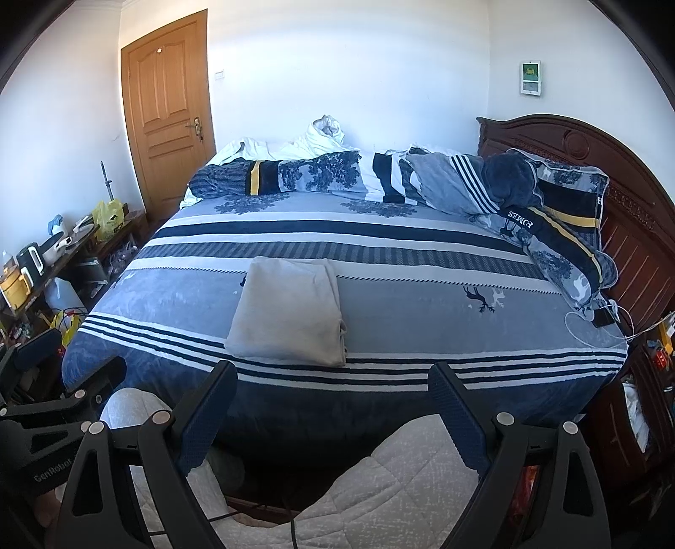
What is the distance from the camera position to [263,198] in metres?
1.16

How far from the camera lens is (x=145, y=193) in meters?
2.11

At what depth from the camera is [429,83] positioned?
4.858 feet

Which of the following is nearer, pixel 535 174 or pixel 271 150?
pixel 535 174

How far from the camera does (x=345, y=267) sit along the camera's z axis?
728 millimetres

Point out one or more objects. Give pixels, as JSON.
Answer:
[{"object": "phone", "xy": [600, 316]}, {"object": "wooden headboard", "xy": [624, 186]}]

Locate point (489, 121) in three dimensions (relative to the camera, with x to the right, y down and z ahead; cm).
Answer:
(128.2, -139.0, 151.1)

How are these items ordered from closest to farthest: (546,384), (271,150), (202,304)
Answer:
(546,384) → (202,304) → (271,150)

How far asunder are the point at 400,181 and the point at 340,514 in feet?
3.83

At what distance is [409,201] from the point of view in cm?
108.9

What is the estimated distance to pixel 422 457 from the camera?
0.28 m

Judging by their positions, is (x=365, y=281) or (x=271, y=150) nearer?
(x=365, y=281)

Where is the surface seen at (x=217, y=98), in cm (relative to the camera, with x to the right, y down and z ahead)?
(-96.4, -161.2, 157.1)

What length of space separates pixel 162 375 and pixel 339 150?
129.5cm

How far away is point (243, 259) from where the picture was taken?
76.8 centimetres

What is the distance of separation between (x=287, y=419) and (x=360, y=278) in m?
0.41

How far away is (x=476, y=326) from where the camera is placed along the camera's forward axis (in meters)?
0.56

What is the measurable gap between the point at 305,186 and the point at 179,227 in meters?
0.63
